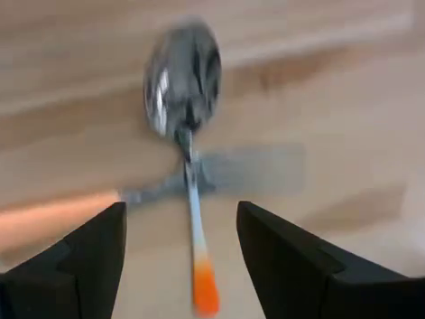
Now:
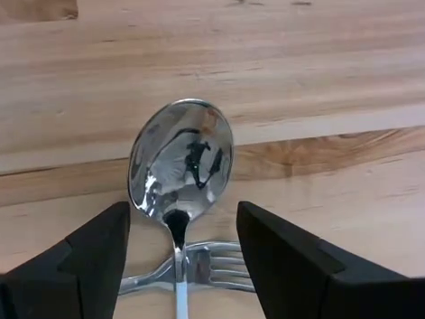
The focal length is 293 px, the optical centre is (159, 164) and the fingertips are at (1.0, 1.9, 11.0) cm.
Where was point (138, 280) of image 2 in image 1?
[154, 193]
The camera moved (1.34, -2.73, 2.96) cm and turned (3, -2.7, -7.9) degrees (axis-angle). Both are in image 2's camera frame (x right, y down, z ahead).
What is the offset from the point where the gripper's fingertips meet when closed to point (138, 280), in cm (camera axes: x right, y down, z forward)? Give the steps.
Match in image 1: (154, 193)
Lens distortion: small
Corrected for the turn = (154, 193) rotated by (-3, 2.7, 7.9) degrees = (163, 209)
Parallax in y = 209 - 280 = -71 px
Pixels from centre = 209 - 164 = 45 px
Depth = (focal length * move down - pixels from centre * move ahead) / parallax = (293 * (-2.73) - 45 * 2.96) / (-71) = (-799.89 - 133.2) / (-71) = -933.09 / (-71) = 13.1 cm
Right of the camera = (x - centre x) * depth / focal length = (138 - 159) * 13.1 / 293 = -0.9 cm
Down from the camera = (y - centre y) * depth / focal length = (280 - 164) * 13.1 / 293 = 5.2 cm
From the fingertips = (right, down, depth) - fingertips = (-0.9, 5.2, 13.1) - (1.0, 1.9, 11.0) = (-1.9, 3.3, 2.1) cm
If I closed now, would that point be between the fingertips? no
